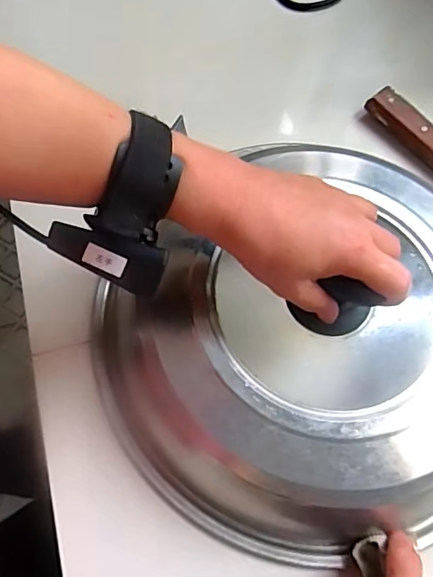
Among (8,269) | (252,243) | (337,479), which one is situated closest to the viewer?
(252,243)

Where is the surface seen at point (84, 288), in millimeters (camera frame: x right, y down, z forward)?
(-115, 0, 426)

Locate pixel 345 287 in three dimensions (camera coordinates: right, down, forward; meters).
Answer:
(0.077, -0.001, 0.316)

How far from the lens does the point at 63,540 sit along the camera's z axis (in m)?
0.396

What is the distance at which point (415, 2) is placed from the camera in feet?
1.830

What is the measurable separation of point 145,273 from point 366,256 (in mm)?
125

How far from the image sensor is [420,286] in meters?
0.401

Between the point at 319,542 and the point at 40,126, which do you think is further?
the point at 319,542

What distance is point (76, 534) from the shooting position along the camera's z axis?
1.300ft

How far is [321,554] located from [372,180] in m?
0.282

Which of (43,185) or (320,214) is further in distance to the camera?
(320,214)

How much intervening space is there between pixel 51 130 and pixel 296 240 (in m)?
0.143

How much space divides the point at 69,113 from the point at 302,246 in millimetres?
143

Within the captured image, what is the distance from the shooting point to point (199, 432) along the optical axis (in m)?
0.355

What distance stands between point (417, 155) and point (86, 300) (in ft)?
1.121

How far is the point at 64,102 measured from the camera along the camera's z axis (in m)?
0.239

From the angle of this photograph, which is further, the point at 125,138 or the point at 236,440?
the point at 236,440

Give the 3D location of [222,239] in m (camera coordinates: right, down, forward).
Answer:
(0.002, -0.028, 0.284)

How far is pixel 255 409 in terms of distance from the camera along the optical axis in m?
0.345

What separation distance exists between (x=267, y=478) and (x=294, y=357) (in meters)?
0.133

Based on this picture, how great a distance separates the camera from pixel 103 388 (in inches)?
16.78

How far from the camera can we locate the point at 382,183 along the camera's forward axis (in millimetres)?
411

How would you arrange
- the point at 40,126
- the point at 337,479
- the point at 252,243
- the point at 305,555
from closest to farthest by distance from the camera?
the point at 40,126
the point at 252,243
the point at 337,479
the point at 305,555
